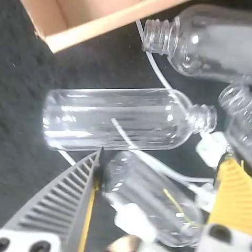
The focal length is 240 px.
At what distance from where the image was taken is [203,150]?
19.7 centimetres

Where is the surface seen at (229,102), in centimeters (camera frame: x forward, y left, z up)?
(16.9, -7.3, 1.7)

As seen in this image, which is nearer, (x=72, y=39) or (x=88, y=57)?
(x=72, y=39)

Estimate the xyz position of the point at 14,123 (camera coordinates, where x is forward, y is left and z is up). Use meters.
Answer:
(0.192, 0.088, 0.002)

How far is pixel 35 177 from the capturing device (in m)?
0.212

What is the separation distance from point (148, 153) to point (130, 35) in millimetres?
94

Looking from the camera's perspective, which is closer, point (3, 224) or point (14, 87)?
point (14, 87)

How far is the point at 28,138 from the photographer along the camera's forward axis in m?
0.197

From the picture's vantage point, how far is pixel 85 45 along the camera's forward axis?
0.552ft

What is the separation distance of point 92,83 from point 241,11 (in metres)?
0.113

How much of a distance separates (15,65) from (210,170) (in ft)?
0.580

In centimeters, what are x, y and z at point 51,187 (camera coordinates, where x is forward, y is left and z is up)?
(9.9, 3.0, -2.5)

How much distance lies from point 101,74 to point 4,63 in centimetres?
7.0

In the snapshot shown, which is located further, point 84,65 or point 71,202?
point 84,65

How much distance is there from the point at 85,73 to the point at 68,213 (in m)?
0.112

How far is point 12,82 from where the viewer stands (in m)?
0.179

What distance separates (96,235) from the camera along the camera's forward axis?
0.240 meters

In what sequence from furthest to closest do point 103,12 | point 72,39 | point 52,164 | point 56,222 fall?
point 52,164 > point 103,12 > point 72,39 > point 56,222

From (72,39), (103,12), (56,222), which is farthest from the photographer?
(103,12)

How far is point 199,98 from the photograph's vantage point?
181mm

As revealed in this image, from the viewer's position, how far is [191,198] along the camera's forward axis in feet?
0.709

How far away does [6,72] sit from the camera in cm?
17.6

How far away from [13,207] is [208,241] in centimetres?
20.4
